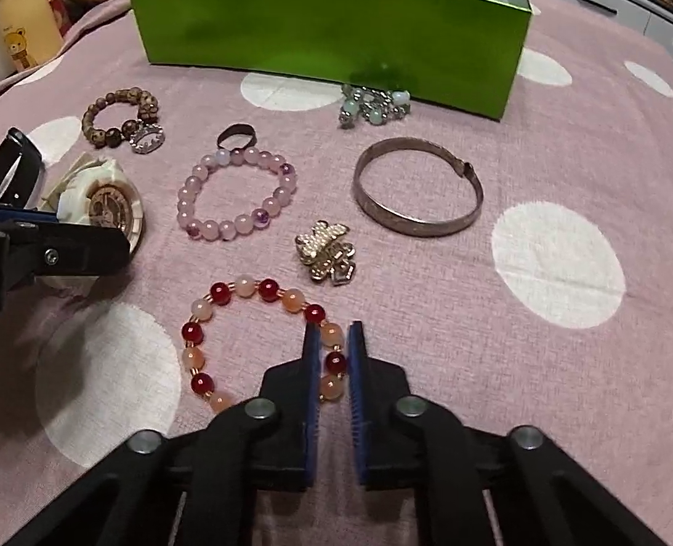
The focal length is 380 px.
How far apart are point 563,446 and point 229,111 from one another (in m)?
0.24

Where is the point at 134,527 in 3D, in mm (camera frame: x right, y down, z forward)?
(-35, 46, 49)

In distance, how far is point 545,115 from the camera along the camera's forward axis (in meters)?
0.21

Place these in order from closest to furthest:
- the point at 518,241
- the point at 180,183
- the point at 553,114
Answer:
1. the point at 518,241
2. the point at 180,183
3. the point at 553,114

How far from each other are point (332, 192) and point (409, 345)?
7.9 centimetres

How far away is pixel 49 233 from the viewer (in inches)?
3.82

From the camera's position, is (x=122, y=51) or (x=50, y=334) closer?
(x=50, y=334)

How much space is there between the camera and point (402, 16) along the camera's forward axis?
0.548 ft

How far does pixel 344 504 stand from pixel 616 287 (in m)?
0.15

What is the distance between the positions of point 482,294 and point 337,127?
0.12 metres

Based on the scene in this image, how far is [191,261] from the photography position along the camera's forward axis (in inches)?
5.98

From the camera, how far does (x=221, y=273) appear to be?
14.9 centimetres

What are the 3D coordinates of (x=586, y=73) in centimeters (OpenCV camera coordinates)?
(22.8, -17.3, 25.1)

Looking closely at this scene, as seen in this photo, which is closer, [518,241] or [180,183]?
[518,241]

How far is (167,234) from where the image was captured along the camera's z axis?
0.16m

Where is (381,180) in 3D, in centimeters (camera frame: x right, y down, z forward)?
(2.1, -4.4, 17.5)

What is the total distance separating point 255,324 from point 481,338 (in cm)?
8.4

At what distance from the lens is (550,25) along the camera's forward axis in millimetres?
310

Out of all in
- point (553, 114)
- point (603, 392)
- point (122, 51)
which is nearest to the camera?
point (603, 392)

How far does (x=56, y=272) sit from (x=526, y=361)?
0.17 metres

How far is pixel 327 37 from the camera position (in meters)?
0.19

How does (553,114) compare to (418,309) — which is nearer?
(418,309)

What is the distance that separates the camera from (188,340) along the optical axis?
0.13 metres
